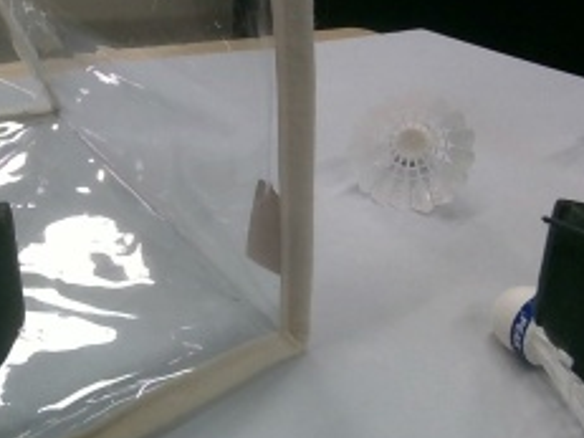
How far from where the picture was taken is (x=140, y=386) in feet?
0.591

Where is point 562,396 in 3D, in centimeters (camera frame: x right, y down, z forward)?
(9.4, 6.2, 20.9)

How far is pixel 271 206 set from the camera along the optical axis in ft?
0.594

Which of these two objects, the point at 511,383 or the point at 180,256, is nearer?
the point at 511,383

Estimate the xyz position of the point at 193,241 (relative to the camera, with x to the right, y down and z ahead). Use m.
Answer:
(-0.046, 0.010, 0.249)

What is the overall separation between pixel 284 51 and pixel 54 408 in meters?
0.129

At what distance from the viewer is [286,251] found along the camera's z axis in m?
0.184

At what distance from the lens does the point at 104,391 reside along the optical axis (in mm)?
176

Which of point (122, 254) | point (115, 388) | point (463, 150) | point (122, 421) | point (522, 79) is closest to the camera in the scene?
point (122, 421)

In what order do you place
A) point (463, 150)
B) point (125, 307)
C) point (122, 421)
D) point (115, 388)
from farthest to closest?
point (463, 150) → point (125, 307) → point (115, 388) → point (122, 421)

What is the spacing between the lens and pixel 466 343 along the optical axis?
0.225 meters

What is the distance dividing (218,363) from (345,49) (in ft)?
1.546

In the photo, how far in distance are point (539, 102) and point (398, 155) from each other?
10.67 inches

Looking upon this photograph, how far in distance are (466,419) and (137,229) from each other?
0.506ft

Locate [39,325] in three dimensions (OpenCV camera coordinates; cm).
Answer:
(-9.4, 4.0, 19.5)

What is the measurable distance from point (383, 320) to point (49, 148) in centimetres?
20.9

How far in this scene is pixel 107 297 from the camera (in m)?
0.212

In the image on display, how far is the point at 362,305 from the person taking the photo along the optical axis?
0.234m

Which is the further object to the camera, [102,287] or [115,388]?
[102,287]

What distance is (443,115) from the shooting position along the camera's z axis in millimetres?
297

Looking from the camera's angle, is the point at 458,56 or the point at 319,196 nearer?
the point at 319,196

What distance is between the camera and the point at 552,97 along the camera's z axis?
21.00 inches

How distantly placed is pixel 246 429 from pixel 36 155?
204 mm
